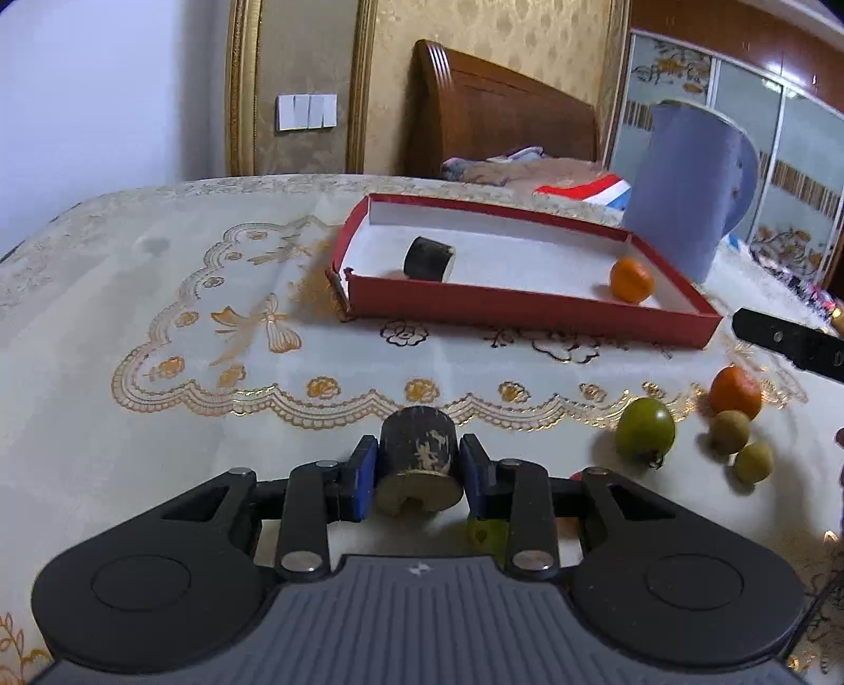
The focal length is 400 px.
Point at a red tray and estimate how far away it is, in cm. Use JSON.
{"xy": [526, 270], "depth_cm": 36.0}
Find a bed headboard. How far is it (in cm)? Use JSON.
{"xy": [476, 110], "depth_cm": 122.6}
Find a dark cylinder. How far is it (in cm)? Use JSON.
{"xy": [417, 448], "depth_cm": 13.6}
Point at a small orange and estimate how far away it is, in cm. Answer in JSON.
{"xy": [631, 281], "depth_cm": 31.9}
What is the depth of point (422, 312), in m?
0.26
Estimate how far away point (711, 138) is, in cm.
33.8
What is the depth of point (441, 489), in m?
0.13
